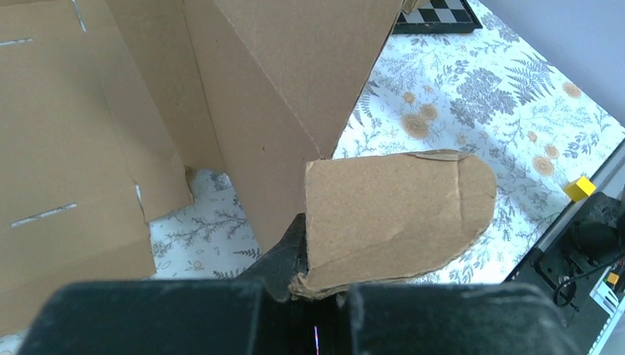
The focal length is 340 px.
Seen from the camera, the surface at [545, 137] lies at a depth of 56 cm.
Between the surface at [574, 336] and the chessboard @ [436, 14], the lens is nearest to the surface at [574, 336].
The range from the camera to the surface at [458, 146] is 52 cm.
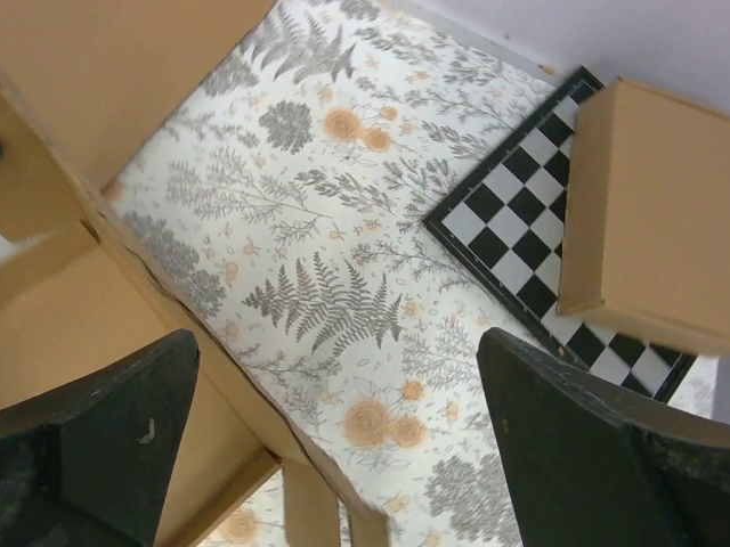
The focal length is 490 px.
Seen from the camera, the chessboard @ [508, 245] lies at a depth of 53 cm.
Between the surface at [202, 456] and the surface at [163, 445], the lens is nearest to the surface at [163, 445].
The range from the camera to the surface at [686, 473] is 6 cm.
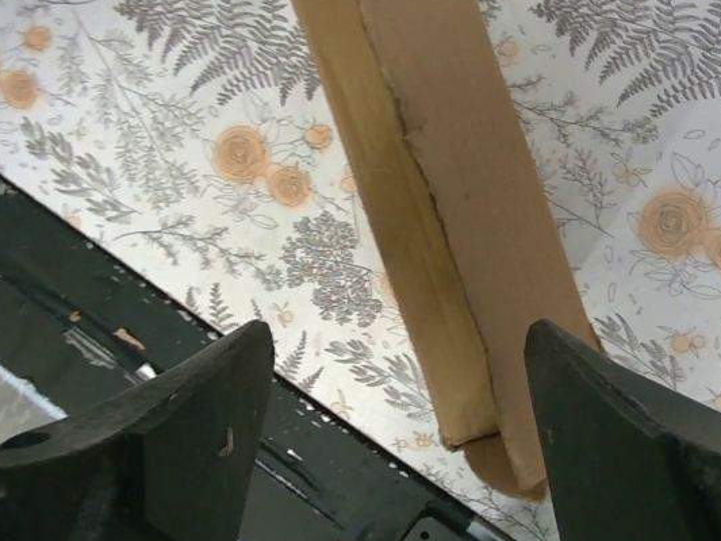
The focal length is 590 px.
Seen from the camera, the black rail @ [92, 318] lies at a depth of 45 cm.
The range from the camera to the surface at [214, 199] is 42 cm.
